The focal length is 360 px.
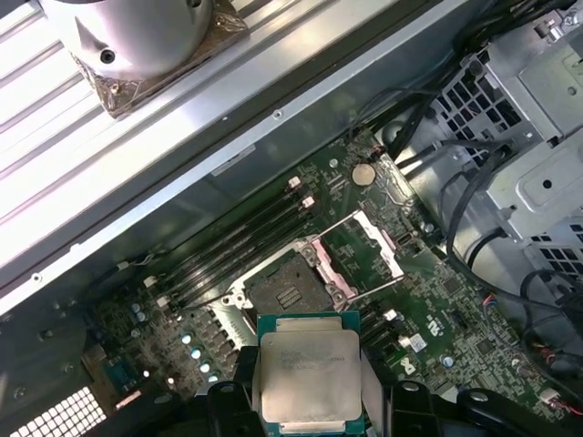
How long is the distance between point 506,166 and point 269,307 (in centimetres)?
20.7

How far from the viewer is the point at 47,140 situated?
1.155ft

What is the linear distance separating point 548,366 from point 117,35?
45.1cm

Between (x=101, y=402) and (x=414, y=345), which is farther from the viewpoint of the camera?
(x=414, y=345)

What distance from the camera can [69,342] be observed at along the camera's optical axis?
0.822ft

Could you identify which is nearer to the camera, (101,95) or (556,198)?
(556,198)

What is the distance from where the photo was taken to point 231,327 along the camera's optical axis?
0.311m

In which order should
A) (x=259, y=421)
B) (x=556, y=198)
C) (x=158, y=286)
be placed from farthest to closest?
(x=158, y=286) > (x=556, y=198) > (x=259, y=421)

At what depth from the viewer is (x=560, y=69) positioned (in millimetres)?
239

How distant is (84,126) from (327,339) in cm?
32.8

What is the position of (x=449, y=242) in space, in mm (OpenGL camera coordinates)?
(129, -16, -289)

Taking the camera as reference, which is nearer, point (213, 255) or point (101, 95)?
point (213, 255)

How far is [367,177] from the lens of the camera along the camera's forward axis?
0.313 meters

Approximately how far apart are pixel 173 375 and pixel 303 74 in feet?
0.873

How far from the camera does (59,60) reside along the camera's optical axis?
0.359 m

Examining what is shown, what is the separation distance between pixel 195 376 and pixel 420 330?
7.75 inches

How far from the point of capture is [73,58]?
35.9 cm

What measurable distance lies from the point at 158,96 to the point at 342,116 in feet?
0.624

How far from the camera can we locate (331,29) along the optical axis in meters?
0.346

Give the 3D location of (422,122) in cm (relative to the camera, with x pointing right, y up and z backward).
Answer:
(12.5, 9.4, -33.9)

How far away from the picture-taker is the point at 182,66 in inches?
13.49

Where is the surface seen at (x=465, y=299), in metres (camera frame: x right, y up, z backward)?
(0.152, -0.066, -0.310)

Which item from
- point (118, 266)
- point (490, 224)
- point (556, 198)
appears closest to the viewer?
point (556, 198)
